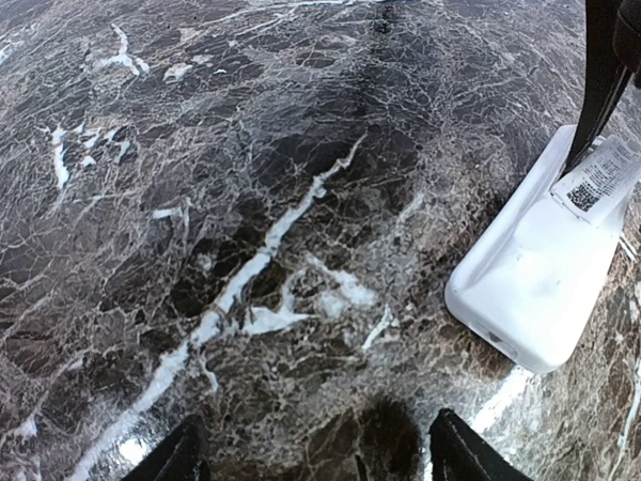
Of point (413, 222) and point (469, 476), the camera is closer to point (469, 476).
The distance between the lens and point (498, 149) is 16 centimeters.
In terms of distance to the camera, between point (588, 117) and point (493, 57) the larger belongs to point (493, 57).
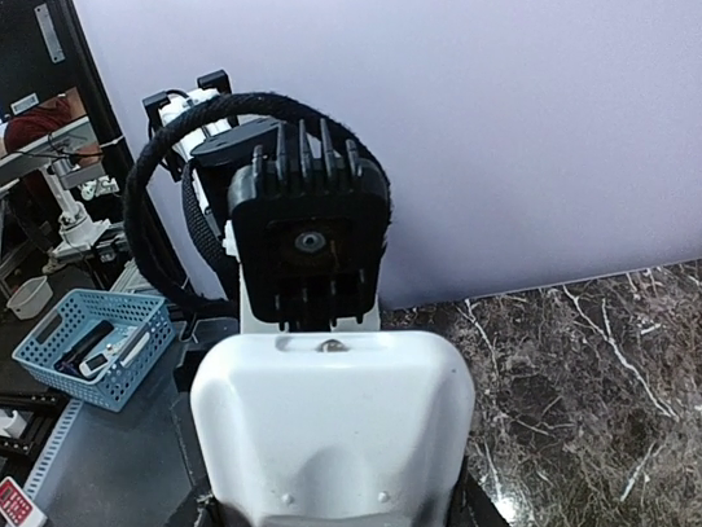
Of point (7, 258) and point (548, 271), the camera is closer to point (548, 271).
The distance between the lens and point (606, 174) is 60 centimeters.
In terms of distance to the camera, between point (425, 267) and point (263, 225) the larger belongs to point (425, 267).
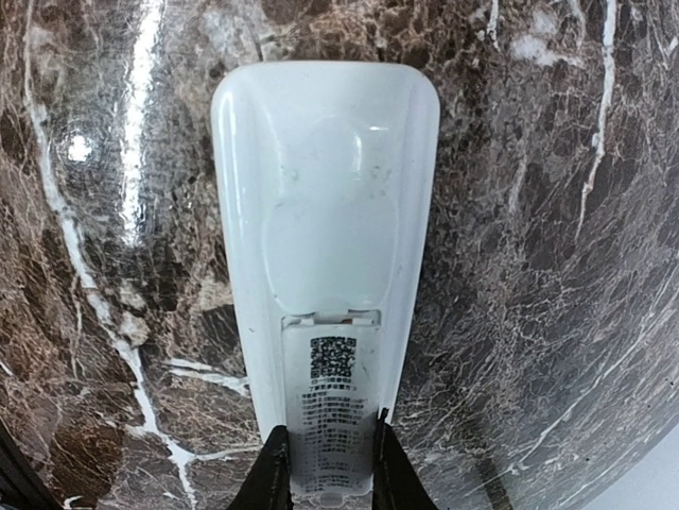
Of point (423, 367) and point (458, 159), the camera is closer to point (458, 159).
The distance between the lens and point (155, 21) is 7 centimeters.
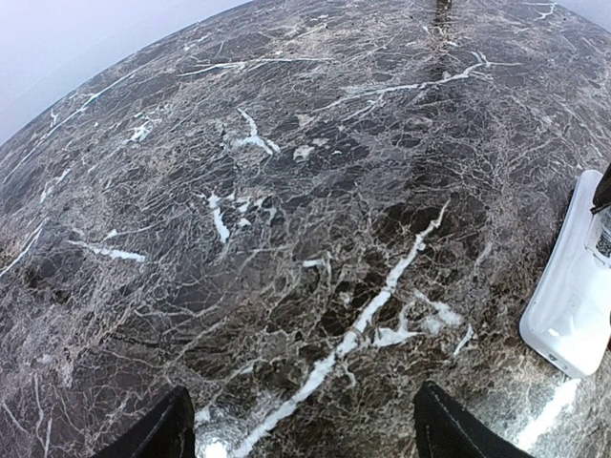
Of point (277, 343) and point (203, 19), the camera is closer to point (277, 343).
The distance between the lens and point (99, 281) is 18 centimeters.
